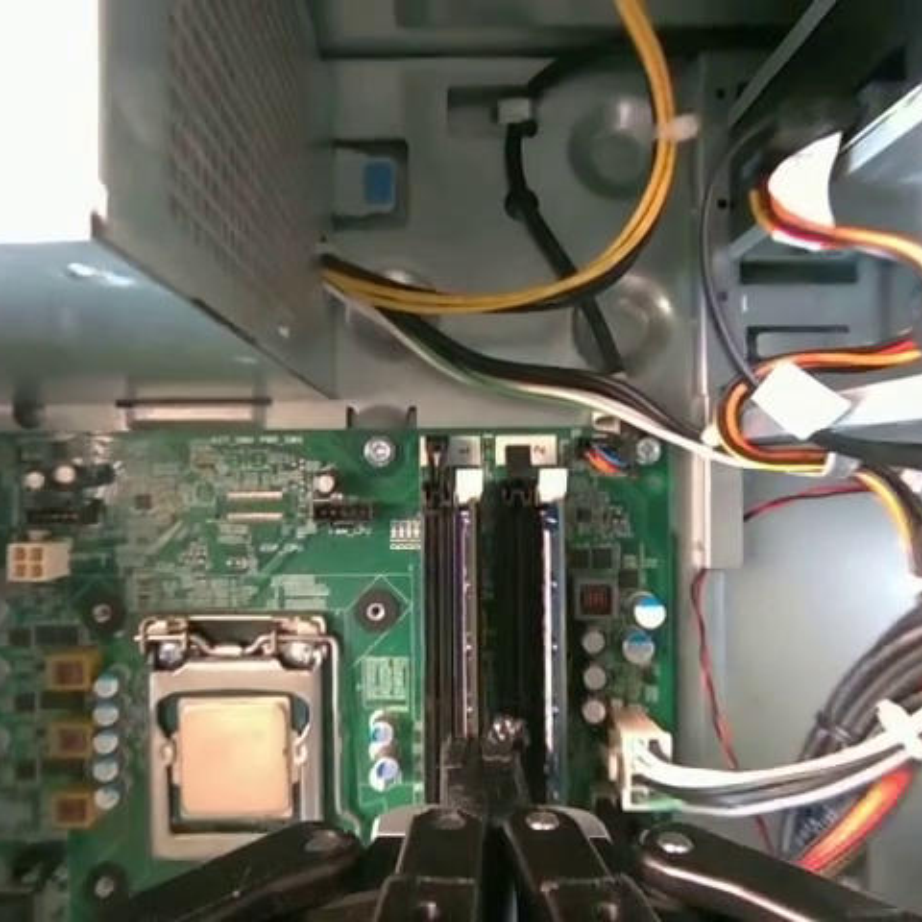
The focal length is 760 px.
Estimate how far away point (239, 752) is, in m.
0.201
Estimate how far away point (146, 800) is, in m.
0.204
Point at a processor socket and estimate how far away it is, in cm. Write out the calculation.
Position in the image: (235, 740)
Opposite edges: (235, 696), (235, 823)
Apparent size = 823 - 696 = 127 px
Real size ≈ 3.4 cm
Distance from the camera = focal length × real size / apparent size = 760 × 3.4 / 127 = 20.3 cm
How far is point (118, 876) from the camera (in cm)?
20.6
